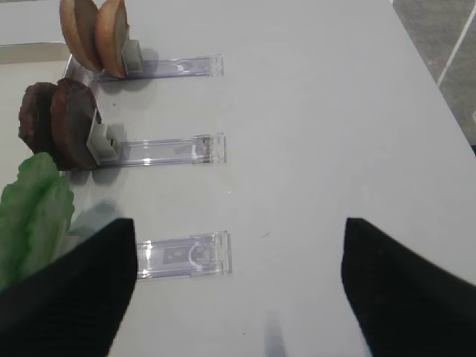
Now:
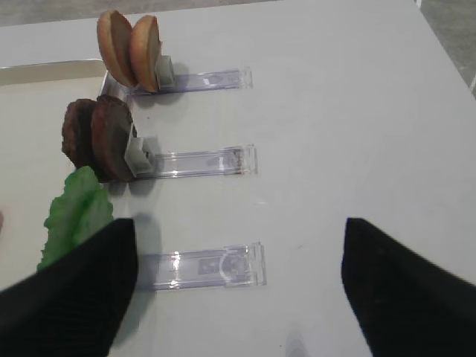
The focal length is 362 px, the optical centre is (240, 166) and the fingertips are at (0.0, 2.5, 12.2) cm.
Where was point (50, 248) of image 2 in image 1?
[1, 237]
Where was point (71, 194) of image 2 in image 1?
[26, 181]
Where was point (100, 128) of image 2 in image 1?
[61, 113]
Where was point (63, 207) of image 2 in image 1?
[17, 195]
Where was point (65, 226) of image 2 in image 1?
[19, 214]
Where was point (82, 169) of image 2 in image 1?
[38, 156]
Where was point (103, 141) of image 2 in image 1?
[63, 127]
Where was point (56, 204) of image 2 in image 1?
[9, 191]
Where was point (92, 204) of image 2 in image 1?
[49, 191]
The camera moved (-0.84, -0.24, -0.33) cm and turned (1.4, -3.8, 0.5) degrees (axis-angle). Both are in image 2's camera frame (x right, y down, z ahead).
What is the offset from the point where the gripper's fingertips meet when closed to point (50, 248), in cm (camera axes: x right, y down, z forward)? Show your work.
Match in image 1: (1, 237)
Lens distortion: small
Without the rotation = (1, 237) rotated by (-1.4, 3.8, -0.5) degrees = (34, 245)
Parallax in x = 34 - 50 = -16 px
Pixels from centre = 34 - 240 = -206 px
Depth = (focal length * move right - pixels from centre * move ahead) / parallax = (362 * (-0.84) - (-206) * (-0.33)) / (-16) = (-304.08 - 67.98) / (-16) = -372.06 / (-16) = 23.3 cm
Right of the camera: about -12.1 cm
Down from the camera: about 5.2 cm
From the fingertips = (right, down, depth) - fingertips = (-12.1, 5.2, 23.3) - (0.0, 2.5, 12.2) = (-12.1, 2.7, 11.1) cm
Between the fingers? no
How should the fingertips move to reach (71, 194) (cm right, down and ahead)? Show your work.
Match in image 1: (26, 181)
Lens distortion: small
Without the rotation = (26, 181) rotated by (-1.4, 3.8, -0.5) degrees = (57, 191)
Parallax in x = 57 - 71 = -14 px
Pixels from centre = 57 - 240 = -183 px
Depth = (focal length * move right - pixels from centre * move ahead) / parallax = (362 * (-0.84) - (-183) * (-0.33)) / (-14) = (-304.08 - 60.39) / (-14) = -364.47 / (-14) = 26.0 cm
Right of the camera = (x - centre x) * depth / focal length = (71 - 240) * 26.0 / 362 = -12.1 cm
Down from the camera = (y - centre y) * depth / focal length = (194 - 166) * 26.0 / 362 = 2.0 cm
From the fingertips = (right, down, depth) - fingertips = (-12.1, 2.0, 26.0) - (0.0, 2.5, 12.2) = (-12.1, -0.5, 13.8) cm
Between the fingers? no
